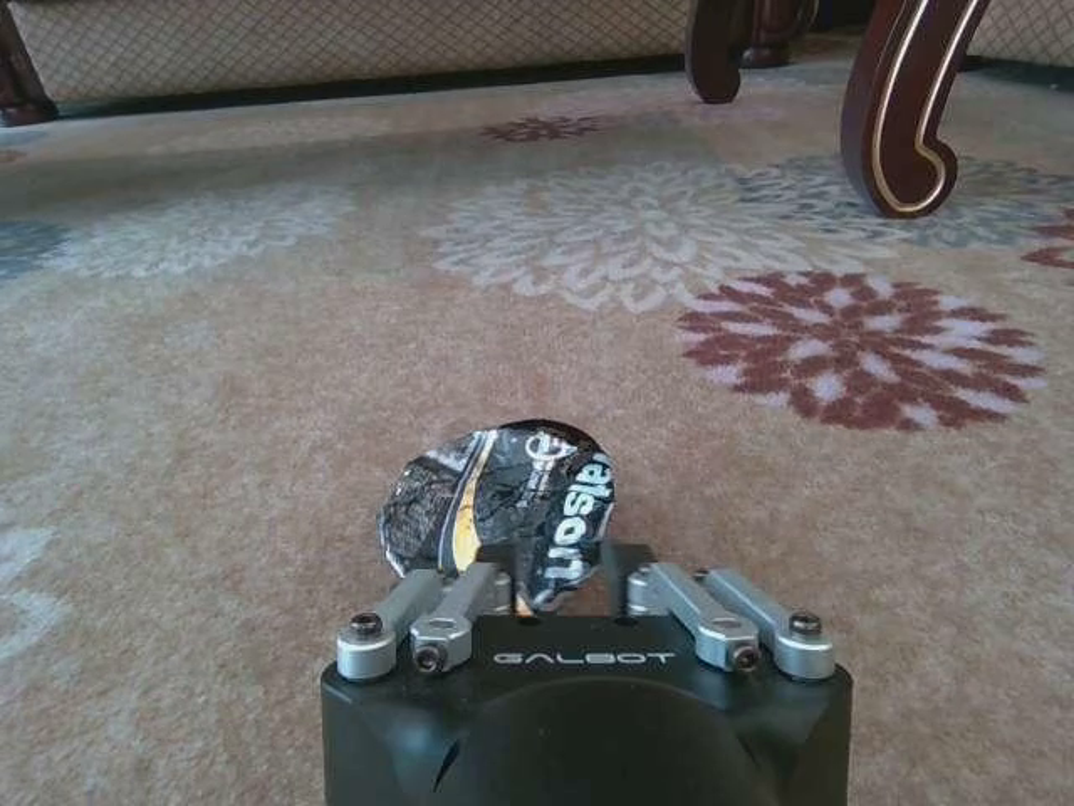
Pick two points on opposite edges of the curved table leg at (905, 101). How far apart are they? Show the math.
Actual size ≈ 8.0 cm
Opposite edges: (848, 91), (944, 109)
Apparent size = sqrt((944 - 848)^2 + (109 - 91)^2) = 98 px
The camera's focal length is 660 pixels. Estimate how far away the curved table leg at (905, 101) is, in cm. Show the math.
Depth = focal length * actual size / apparent size = 660 * 8.0 / 98 = 53.9 cm
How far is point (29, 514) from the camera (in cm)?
33.2
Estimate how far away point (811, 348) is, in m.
0.413
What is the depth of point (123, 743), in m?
0.225
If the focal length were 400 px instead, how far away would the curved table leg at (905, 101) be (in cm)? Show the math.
Depth = focal length * actual size / apparent size = 400 * 8.0 / 98 = 32.7 cm
